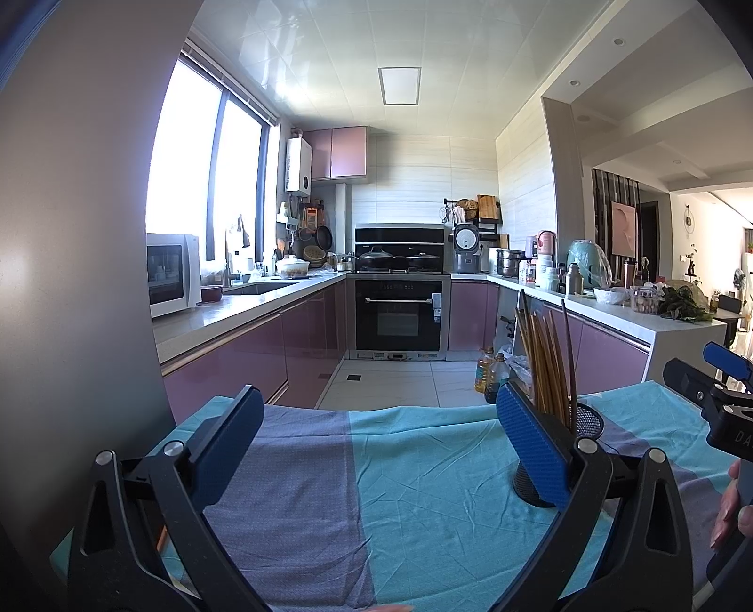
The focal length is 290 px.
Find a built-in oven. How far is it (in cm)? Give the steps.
Pixel: (401, 315)
Endpoints: (350, 316), (448, 317)
Apparent size = √((448 − 350)² + (317 − 316)²) = 98 px
Physical size ≈ 84.2 cm
Depth = focal length × physical size / apparent size = 290 × 84.2 / 98 = 249.2 cm
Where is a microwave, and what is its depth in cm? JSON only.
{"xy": [173, 279], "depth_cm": 70.9}
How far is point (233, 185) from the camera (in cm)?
177.5
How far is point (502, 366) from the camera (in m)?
1.779
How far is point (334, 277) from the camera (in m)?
2.143
